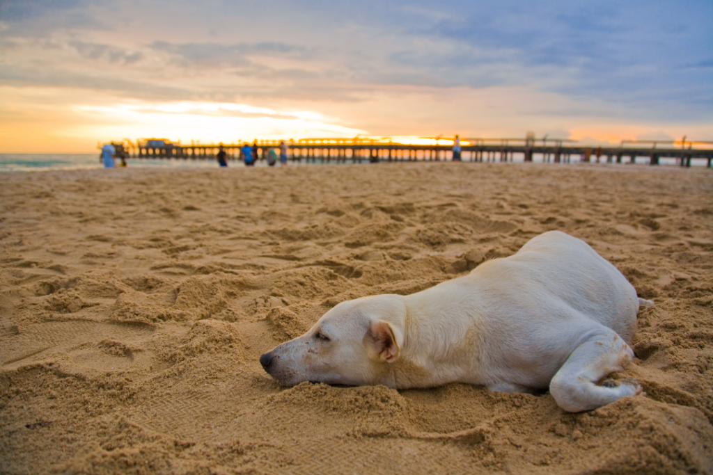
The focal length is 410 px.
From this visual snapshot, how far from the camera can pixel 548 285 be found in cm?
274

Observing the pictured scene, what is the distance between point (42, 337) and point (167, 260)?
1769 millimetres

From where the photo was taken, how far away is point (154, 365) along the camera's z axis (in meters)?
2.58

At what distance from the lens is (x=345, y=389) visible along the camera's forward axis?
232cm

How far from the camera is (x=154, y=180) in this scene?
39.2 feet

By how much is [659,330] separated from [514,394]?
4.58 feet

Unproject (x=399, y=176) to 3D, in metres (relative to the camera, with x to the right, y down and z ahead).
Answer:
(1.34, -1.91, 12.73)

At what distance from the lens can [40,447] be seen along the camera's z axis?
187 cm

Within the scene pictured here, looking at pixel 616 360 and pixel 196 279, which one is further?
pixel 196 279

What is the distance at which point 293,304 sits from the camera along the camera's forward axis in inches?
136

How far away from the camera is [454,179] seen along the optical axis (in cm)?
1206

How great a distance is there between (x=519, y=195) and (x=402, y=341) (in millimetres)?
7522

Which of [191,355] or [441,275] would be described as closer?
[191,355]

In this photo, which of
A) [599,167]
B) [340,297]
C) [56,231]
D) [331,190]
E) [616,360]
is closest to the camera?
[616,360]

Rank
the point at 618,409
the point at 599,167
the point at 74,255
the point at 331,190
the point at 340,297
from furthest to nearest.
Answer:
the point at 599,167, the point at 331,190, the point at 74,255, the point at 340,297, the point at 618,409

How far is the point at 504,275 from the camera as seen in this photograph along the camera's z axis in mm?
2734

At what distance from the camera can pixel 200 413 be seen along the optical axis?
84.9 inches

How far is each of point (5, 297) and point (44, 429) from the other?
202 centimetres

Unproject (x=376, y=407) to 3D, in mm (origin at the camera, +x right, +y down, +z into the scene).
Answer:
(105, 897, 2152)

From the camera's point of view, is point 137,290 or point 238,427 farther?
point 137,290

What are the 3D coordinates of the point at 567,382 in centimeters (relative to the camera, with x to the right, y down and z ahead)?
(104, 72, 201)

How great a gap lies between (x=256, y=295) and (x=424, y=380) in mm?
1877

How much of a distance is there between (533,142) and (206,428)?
44735 mm
